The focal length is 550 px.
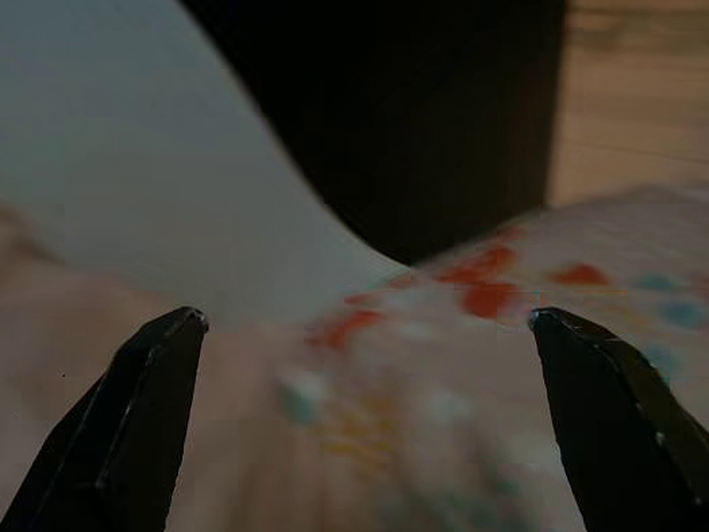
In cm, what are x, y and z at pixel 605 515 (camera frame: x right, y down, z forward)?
(3.9, 3.9, 8.7)

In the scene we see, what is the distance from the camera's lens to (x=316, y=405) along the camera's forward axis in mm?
274

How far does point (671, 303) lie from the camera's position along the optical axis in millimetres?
257

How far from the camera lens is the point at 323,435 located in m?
0.256

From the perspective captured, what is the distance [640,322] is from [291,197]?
22.2cm

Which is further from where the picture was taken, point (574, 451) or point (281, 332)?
point (281, 332)

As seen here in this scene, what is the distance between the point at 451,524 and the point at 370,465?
4.4 cm

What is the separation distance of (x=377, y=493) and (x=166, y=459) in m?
0.150

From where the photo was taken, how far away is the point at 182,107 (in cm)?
30.3

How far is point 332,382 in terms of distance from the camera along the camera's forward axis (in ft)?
0.933

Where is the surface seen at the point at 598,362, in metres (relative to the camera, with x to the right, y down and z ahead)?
(0.039, 0.015, 0.090)

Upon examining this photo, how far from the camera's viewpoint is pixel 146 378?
0.082m

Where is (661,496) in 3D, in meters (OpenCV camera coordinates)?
(0.040, 0.030, 0.074)

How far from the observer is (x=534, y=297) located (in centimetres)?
28.1

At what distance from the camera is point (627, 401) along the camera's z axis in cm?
8.2

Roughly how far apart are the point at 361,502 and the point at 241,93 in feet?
0.781

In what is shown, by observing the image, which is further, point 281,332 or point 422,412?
point 281,332

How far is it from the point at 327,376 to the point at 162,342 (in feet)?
0.669

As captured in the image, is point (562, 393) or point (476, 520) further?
point (476, 520)

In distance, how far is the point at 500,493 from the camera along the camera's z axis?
202 mm

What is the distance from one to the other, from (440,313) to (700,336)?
116mm

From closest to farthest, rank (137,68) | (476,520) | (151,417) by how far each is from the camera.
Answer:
(151,417) → (476,520) → (137,68)

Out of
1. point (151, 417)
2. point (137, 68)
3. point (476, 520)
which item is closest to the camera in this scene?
point (151, 417)
